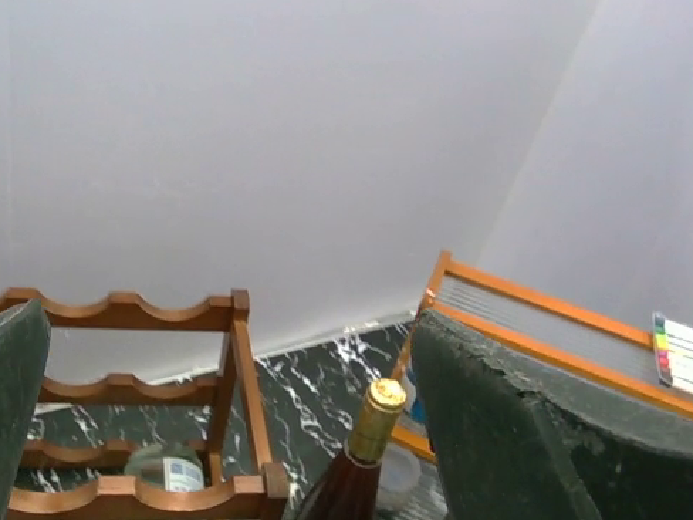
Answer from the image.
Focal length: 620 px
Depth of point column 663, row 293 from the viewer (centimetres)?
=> 90.0 centimetres
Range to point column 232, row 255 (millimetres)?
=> 815 millimetres
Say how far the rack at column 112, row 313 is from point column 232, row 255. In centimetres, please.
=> 27.4 centimetres
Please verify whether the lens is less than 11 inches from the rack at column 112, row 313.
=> nope
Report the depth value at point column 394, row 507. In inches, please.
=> 28.9 inches
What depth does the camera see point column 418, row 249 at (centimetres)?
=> 104.1 centimetres
